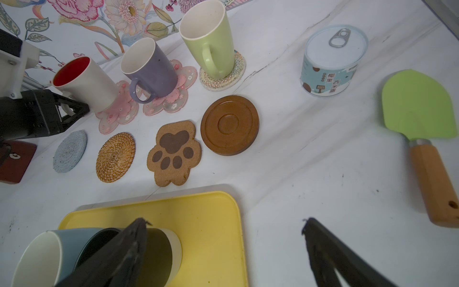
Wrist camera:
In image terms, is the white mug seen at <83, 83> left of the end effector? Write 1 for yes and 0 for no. 1
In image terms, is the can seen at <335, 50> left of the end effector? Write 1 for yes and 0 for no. 0
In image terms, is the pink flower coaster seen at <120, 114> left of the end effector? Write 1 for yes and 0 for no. 1
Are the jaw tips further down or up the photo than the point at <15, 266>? up
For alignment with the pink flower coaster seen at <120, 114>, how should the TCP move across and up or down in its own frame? 10.2 in left, 2.0 in down
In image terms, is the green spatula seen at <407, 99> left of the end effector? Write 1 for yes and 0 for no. 0
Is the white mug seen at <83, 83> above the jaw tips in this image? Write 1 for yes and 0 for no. 1
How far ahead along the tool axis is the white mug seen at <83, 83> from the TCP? about 10.1 in
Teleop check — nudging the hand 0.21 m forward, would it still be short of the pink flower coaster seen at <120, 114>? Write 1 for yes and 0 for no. 1
